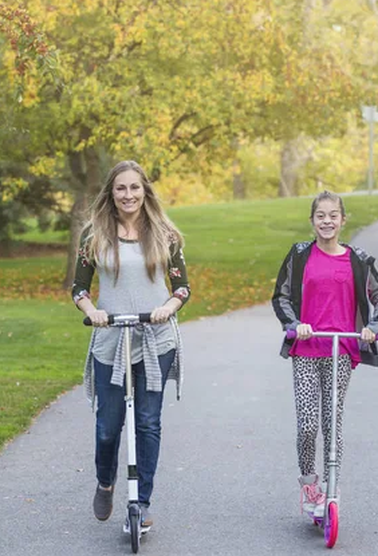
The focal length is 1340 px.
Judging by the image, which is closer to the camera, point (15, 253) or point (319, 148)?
point (15, 253)

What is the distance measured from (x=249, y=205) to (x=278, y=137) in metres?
18.6

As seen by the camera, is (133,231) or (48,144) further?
(48,144)

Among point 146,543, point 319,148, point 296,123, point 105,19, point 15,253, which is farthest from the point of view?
point 319,148

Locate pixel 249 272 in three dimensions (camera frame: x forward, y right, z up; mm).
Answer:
(27188, 1232, 108)

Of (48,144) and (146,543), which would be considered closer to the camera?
(146,543)

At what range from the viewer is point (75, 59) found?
74.6 ft

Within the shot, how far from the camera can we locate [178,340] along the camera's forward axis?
22.1 feet

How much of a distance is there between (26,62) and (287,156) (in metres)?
50.0

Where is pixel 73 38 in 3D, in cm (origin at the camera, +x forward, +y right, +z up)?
(2215, -190, 392)

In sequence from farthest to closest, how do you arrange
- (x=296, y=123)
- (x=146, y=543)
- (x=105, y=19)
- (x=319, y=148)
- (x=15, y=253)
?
1. (x=319, y=148)
2. (x=15, y=253)
3. (x=296, y=123)
4. (x=105, y=19)
5. (x=146, y=543)

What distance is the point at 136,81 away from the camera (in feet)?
74.0

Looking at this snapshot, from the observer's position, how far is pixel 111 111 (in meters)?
22.2

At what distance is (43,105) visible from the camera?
74.4 ft

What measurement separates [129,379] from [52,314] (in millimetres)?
13961

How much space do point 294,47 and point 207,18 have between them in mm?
4317

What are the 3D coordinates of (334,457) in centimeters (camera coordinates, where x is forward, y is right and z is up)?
(667, 72, -89)

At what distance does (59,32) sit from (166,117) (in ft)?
7.36

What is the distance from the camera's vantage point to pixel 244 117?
24116mm

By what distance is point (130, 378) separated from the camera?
6512 mm

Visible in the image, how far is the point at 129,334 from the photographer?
254 inches

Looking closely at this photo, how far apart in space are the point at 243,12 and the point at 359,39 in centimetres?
3925

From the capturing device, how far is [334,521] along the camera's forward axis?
251 inches
